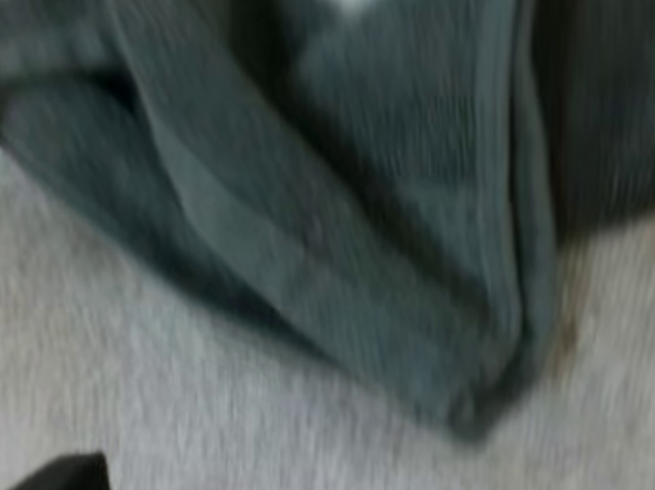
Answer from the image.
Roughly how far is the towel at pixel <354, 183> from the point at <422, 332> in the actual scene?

4.8 centimetres

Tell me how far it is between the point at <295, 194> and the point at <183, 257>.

5.3 centimetres

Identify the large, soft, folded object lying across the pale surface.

It looks like a dark grey-green towel or similar cloth.

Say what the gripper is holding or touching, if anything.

Nothing that can be seen

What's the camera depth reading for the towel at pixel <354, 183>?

28.6 centimetres

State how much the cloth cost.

I can't tell the cloth's price from a photo.

